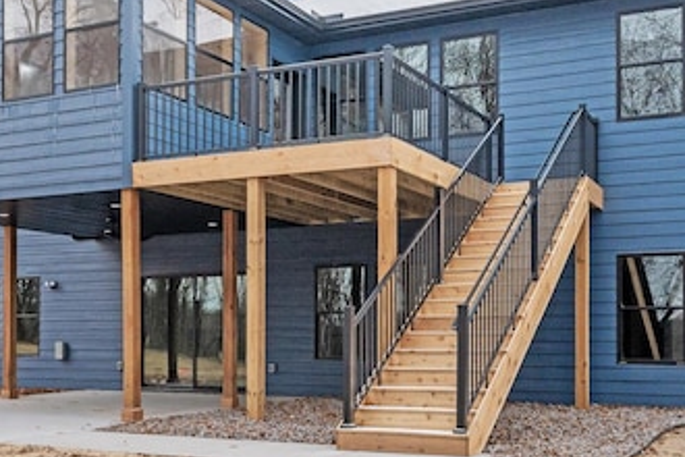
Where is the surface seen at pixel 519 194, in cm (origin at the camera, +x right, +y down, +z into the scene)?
(215, -42, 1245)

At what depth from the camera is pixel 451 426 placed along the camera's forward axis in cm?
877

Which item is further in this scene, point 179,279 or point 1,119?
point 179,279

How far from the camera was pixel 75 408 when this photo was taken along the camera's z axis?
13407 millimetres

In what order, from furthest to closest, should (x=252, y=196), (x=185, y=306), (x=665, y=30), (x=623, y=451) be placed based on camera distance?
(x=185, y=306)
(x=665, y=30)
(x=252, y=196)
(x=623, y=451)

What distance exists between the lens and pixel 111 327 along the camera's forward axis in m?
16.5

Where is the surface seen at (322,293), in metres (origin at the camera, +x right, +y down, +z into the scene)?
(-0.29, 0.95, 15.05)

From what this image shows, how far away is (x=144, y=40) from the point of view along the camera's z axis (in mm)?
11534

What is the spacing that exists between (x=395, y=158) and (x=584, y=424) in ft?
11.2

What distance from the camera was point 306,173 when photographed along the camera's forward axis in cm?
1067

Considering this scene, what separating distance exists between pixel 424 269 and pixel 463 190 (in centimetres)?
144

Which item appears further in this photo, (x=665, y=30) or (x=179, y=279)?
(x=179, y=279)

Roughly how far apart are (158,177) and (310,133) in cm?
177

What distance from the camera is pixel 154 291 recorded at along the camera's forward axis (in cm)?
1661

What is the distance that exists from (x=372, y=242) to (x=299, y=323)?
1.69 meters

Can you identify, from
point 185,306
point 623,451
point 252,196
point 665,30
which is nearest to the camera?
point 623,451

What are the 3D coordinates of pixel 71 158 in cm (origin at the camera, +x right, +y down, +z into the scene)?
(-314, -81, 1172)

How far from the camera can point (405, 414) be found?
8.96 meters

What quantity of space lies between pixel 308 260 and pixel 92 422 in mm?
4568

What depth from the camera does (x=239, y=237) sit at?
15.2m

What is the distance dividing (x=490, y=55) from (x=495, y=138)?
1.26 metres

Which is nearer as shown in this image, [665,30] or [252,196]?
[252,196]

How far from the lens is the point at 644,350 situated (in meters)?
12.9
